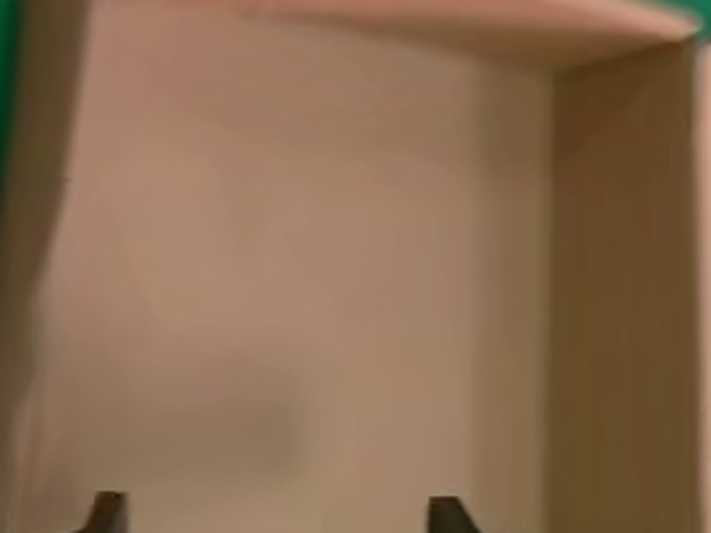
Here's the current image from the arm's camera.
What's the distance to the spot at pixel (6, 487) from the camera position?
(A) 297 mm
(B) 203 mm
(B)

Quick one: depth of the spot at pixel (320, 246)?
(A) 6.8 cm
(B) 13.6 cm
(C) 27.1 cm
(C)

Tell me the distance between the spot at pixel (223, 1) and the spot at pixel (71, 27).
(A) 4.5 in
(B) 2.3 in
(B)

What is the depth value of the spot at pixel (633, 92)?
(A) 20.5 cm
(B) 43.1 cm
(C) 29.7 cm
(C)

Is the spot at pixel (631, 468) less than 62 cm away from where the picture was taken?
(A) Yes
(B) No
(A)

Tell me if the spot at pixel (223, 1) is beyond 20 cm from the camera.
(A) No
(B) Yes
(B)

